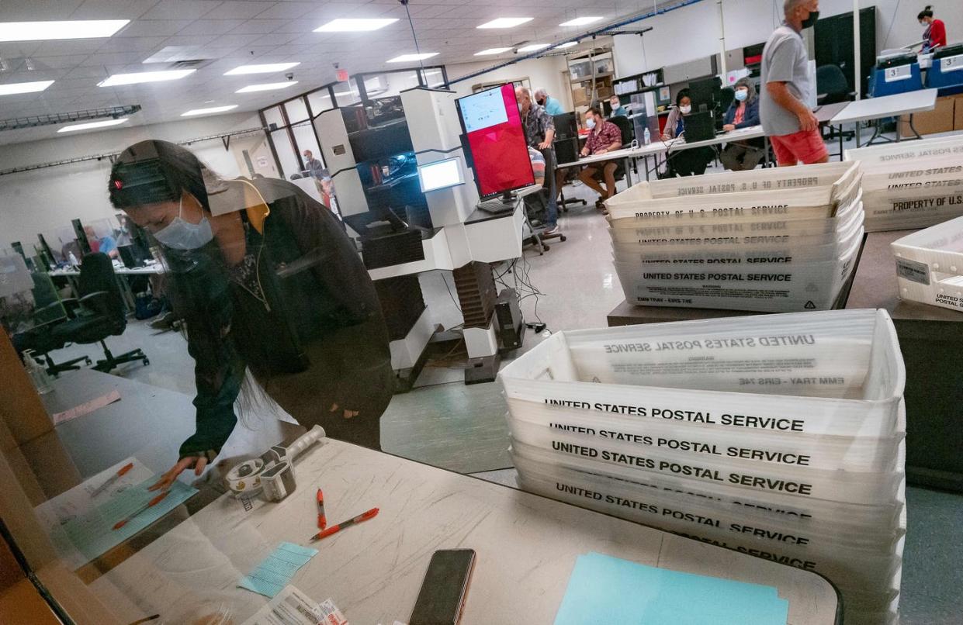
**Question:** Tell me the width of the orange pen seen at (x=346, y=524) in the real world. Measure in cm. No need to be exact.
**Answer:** Looks like 1 cm.

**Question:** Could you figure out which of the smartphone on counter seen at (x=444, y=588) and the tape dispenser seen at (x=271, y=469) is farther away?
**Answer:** The tape dispenser is the farther one.

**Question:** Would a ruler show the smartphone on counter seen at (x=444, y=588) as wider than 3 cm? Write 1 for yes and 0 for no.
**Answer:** 1

